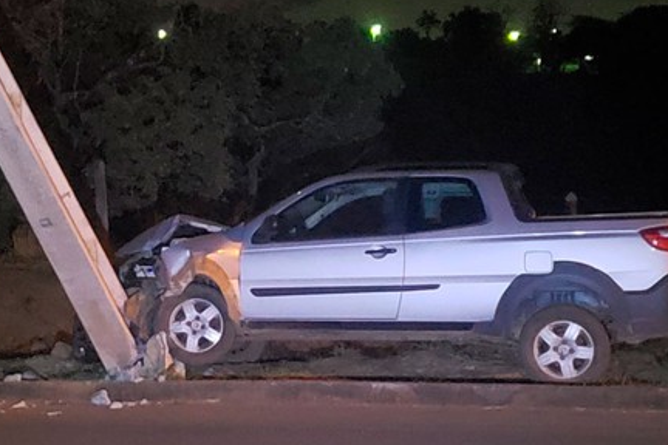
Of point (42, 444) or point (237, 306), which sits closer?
point (42, 444)

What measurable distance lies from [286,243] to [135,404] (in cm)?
182

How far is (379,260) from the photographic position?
1012 cm

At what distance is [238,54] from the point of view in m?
19.0

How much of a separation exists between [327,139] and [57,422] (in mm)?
14071

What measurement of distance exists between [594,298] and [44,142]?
4360 millimetres

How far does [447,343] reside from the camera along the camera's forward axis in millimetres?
11293

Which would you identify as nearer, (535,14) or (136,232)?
(136,232)

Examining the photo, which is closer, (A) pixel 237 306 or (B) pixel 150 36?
(A) pixel 237 306

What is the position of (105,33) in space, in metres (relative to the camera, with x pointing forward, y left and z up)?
(16.71, 2.97, 2.47)

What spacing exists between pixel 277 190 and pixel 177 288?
47.2 ft

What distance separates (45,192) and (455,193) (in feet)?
10.5

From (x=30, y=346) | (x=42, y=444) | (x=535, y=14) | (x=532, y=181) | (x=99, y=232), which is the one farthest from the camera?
(x=535, y=14)

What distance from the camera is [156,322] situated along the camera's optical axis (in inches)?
416

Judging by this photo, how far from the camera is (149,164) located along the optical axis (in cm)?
1648

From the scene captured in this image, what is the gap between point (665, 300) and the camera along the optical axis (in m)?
9.61

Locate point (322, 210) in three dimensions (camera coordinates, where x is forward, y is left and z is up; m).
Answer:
(10.55, 0.10, 0.09)

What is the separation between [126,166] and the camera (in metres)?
16.6

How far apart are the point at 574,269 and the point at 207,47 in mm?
9102

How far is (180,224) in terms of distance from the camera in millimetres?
13715

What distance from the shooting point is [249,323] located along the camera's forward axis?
10.5m

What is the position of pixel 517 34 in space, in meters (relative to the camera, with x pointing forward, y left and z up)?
(50.31, -7.12, 7.31)

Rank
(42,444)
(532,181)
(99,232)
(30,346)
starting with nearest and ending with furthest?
(42,444) → (30,346) → (99,232) → (532,181)
